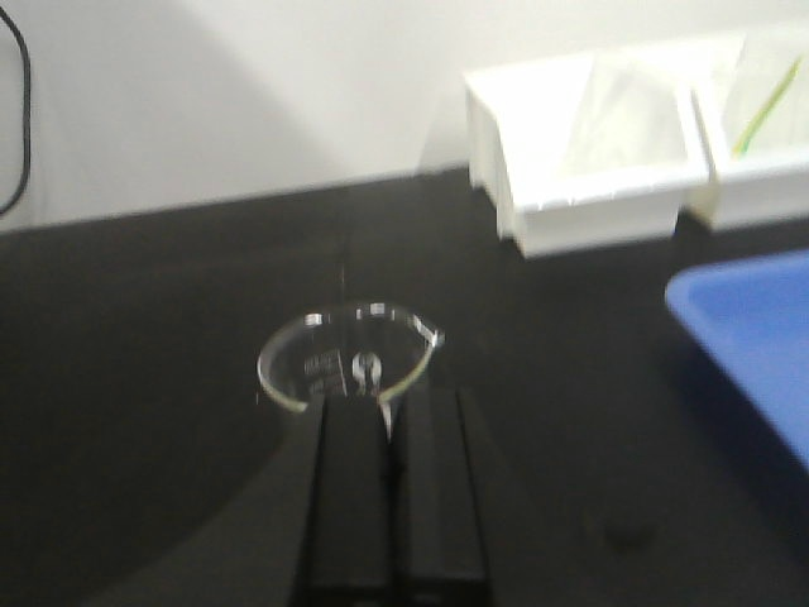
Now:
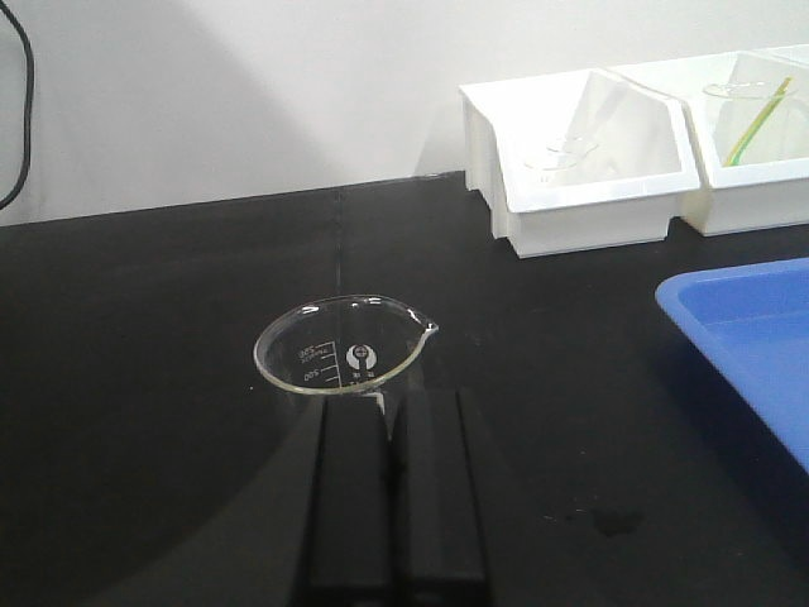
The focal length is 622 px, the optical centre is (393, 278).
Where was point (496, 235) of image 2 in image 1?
[501, 235]
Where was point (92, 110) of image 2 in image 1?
[91, 113]
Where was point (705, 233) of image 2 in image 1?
[715, 223]
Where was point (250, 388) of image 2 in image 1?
[255, 402]
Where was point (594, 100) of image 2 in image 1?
[599, 87]
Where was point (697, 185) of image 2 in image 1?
[705, 176]
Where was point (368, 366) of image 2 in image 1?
[374, 378]
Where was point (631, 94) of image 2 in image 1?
[636, 81]
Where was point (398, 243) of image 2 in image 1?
[402, 240]
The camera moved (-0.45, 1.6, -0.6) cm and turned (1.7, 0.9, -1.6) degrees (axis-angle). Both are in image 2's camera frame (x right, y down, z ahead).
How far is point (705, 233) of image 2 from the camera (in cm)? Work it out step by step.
Same point in image 1: (715, 223)
Lens distortion: small
Without the rotation = (715, 223) rotated by (-1.7, -0.9, 1.6) degrees = (703, 251)
Parallax in y = 251 − 233 = 18 px
Pixels from centre = 251 − 278 = -27 px
Depth = (focal length × move down − pixels from centre × move ahead) ÷ parallax = (622 × 1.6 − (-27) × (-0.6)) ÷ 18 = (995.2 − 16.2) ÷ 18 = 979 ÷ 18 = 54.4 cm
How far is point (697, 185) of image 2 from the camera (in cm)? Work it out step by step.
Same point in image 1: (705, 176)
Lens distortion: small
Without the rotation = (705, 176) rotated by (-1.7, -0.9, 1.6) degrees = (694, 204)
Parallax in y = 204 − 185 = 19 px
Pixels from centre = 204 − 278 = -74 px
Depth = (focal length × move down − pixels from centre × move ahead) ÷ parallax = (622 × 1.6 − (-74) × (-0.6)) ÷ 19 = (995.2 − 44.4) ÷ 19 = 950.8 ÷ 19 = 50.0 cm
